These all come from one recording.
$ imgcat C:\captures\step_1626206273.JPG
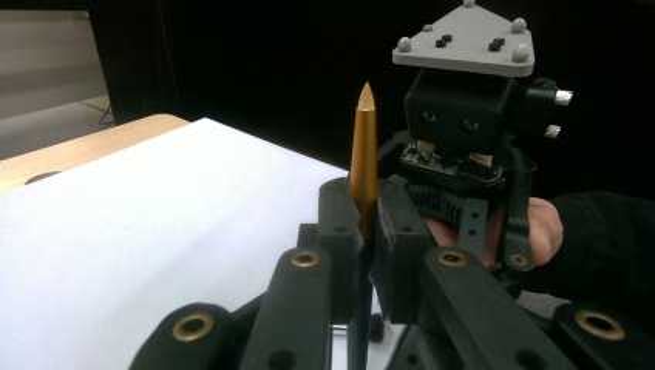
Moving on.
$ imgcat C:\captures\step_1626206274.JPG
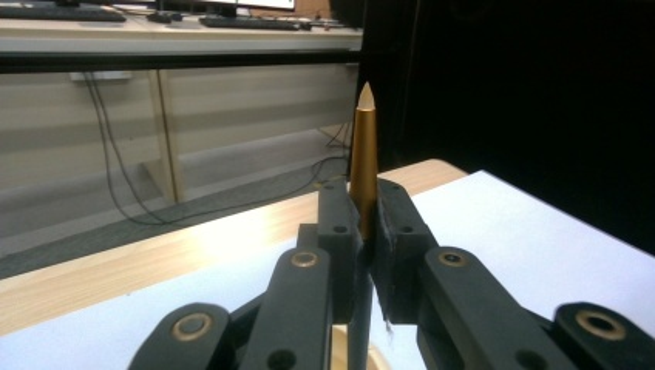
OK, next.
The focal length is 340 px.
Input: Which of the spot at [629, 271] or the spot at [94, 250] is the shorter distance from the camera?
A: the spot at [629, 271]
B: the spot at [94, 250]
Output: A: the spot at [629, 271]
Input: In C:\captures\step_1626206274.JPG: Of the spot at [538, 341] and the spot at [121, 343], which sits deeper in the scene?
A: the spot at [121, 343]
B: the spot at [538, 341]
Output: A: the spot at [121, 343]
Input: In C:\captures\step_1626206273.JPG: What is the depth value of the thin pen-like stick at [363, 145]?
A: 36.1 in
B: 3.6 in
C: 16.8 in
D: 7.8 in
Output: B: 3.6 in
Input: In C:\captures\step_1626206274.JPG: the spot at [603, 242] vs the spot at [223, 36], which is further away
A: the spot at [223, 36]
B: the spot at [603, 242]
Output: A: the spot at [223, 36]
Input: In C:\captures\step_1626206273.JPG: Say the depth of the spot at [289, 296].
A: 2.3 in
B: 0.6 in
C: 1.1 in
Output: A: 2.3 in
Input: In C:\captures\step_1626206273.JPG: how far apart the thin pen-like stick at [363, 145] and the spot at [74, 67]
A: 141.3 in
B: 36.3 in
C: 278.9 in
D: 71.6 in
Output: D: 71.6 in
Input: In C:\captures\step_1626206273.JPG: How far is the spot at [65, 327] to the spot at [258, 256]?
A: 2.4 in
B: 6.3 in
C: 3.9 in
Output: B: 6.3 in
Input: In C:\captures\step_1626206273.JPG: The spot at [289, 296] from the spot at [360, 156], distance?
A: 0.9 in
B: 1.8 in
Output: B: 1.8 in
